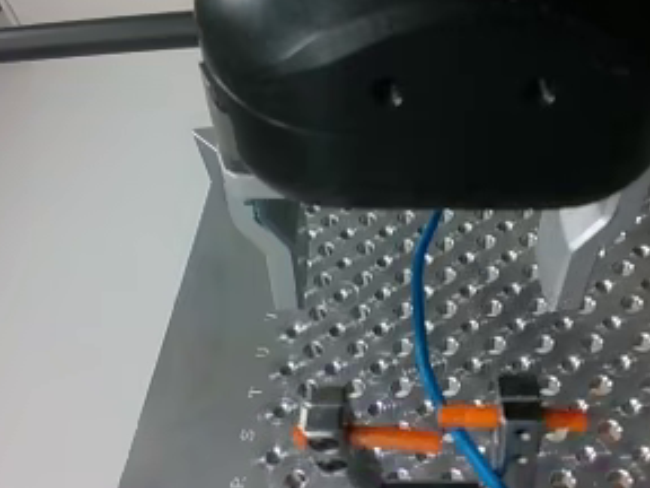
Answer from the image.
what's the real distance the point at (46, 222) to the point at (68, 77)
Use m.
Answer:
About 0.174 m.
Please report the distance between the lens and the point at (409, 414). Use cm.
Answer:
About 27.6 cm.
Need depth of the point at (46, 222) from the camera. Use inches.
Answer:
About 16.9 in.
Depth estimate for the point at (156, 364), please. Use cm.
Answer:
About 31.7 cm.
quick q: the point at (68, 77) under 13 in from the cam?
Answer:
No.
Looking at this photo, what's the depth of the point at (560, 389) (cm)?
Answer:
About 27.1 cm.
